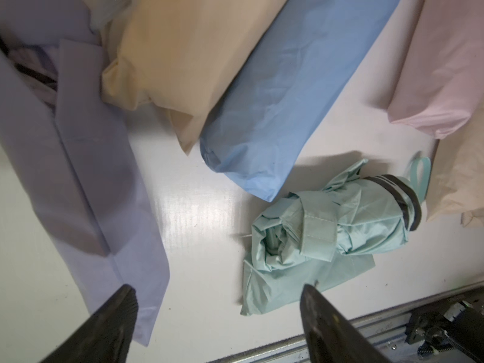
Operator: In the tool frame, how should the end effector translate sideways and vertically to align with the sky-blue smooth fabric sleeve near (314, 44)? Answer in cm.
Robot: 6.0 centimeters to the right, 10.2 centimeters up
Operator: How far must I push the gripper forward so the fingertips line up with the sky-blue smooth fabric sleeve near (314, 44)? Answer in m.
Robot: about 0.085 meters
